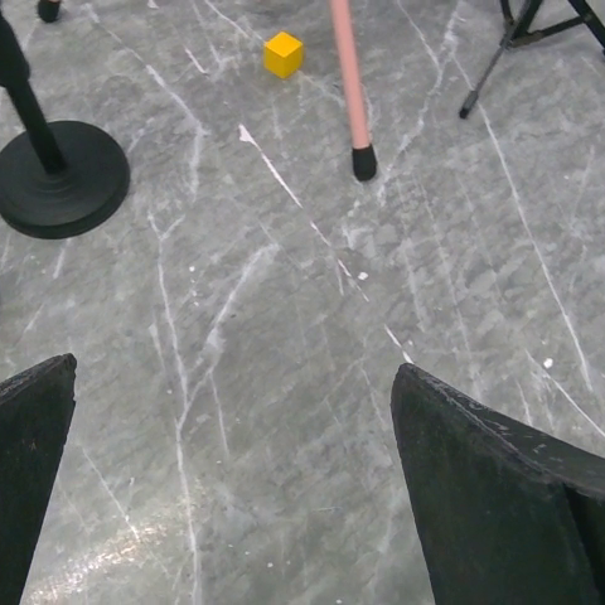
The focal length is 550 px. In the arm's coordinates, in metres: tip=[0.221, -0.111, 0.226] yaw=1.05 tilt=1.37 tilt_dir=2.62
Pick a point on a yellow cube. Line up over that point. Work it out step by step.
Yellow cube: at (284, 49)
Where the gripper would land: (240, 493)
Error right in the picture ≈ 0.030 m
Error up in the picture ≈ 0.366 m
Picture right, in the arm's axes = (cos(yaw), sin(yaw)) = (cos(1.05), sin(1.05)) = (0.498, 0.867)
Picture up, in the arm's axes = (-sin(yaw), cos(yaw)) = (-0.867, 0.498)
Move = error right × picture right + error up × picture up = 0.030 × (0.498, 0.867) + 0.366 × (-0.867, 0.498) = (-0.302, 0.208) m
New position = tip + move = (0.221, -0.111) + (-0.302, 0.208) = (-0.081, 0.097) m
Distance to move = √((-0.302)² + 0.208²) = 0.367 m
Lined up already (within 0.02 m)? 0.367 ≥ 0.02, so no
